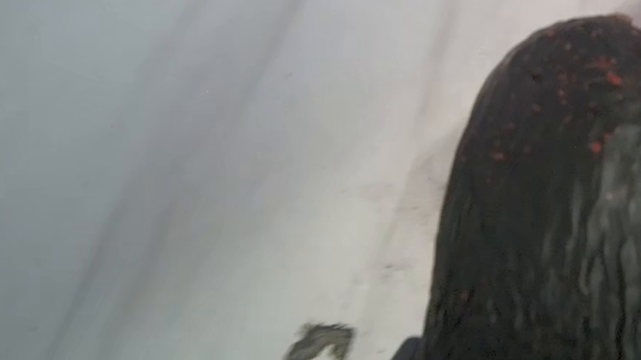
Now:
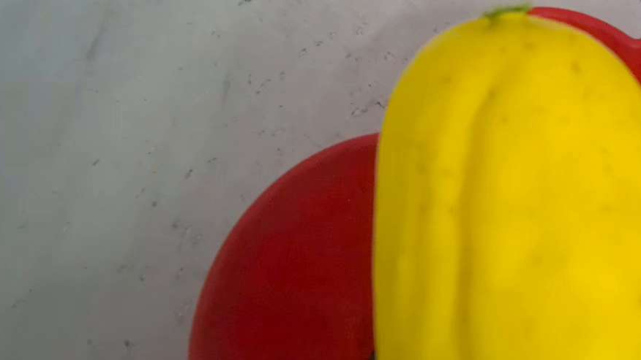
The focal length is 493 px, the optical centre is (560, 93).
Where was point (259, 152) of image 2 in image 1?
hidden
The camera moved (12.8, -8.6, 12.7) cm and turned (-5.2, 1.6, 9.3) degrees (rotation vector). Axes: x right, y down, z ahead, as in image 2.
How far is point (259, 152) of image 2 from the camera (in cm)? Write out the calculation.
Match in image 1: hidden, so can't triangulate
Depth ≈ 19.2 cm
